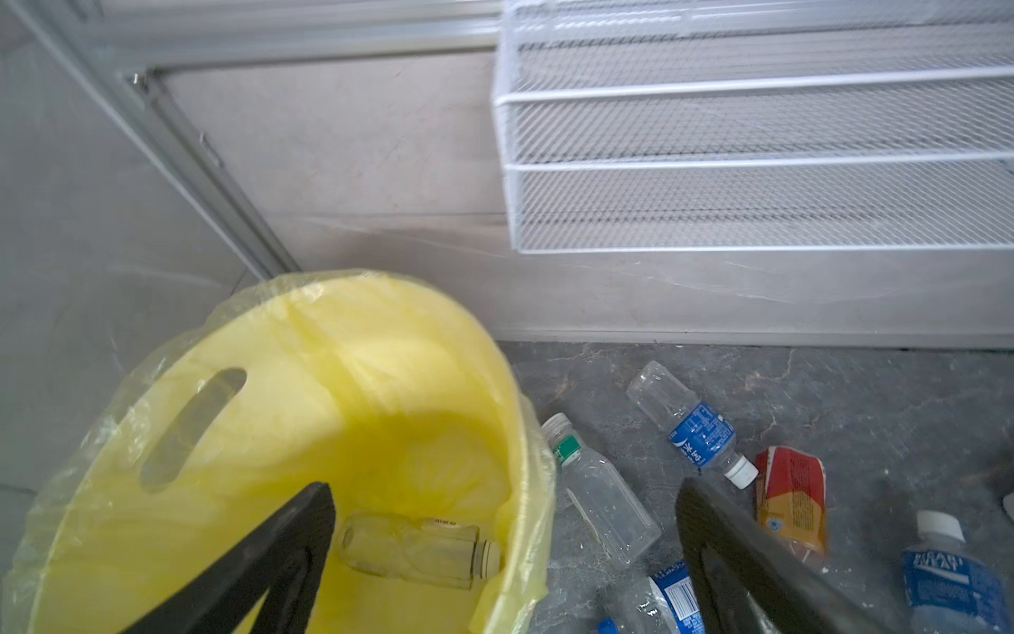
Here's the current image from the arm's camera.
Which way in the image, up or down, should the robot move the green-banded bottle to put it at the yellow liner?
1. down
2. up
2. up
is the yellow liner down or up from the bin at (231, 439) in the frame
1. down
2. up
2. up
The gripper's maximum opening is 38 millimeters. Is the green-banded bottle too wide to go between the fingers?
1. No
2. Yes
2. Yes
